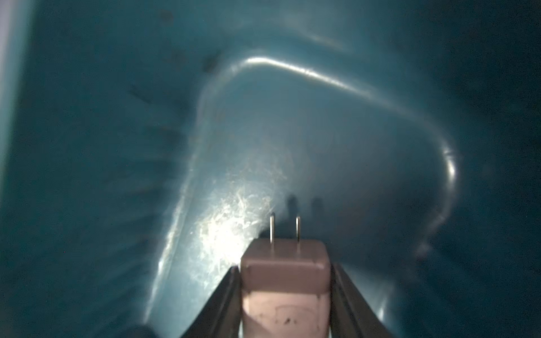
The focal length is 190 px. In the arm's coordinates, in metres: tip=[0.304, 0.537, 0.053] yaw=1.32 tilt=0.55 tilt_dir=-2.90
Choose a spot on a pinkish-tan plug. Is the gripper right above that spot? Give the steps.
Pinkish-tan plug: at (285, 292)
Going straight down, the gripper lands at: (283, 279)
Offset right in the image ≈ 0.005 m
Offset up in the image ≈ 0.004 m
Image right, in the arm's axes = (cos(yaw), sin(yaw)) = (cos(1.32), sin(1.32)) = (0.248, 0.969)
Image up, in the arm's axes = (-sin(yaw), cos(yaw)) = (-0.969, 0.248)
Move = offset right × image right + offset up × image up = 0.005 × (0.248, 0.969) + 0.004 × (-0.969, 0.248) = (-0.003, 0.006) m
New position = tip + move = (0.304, 0.537) + (-0.003, 0.006) = (0.301, 0.543) m
Length of the move = √((-0.003)² + 0.006²) = 0.007 m
Lined up (within 0.02 m)? 0.007 < 0.02, so yes
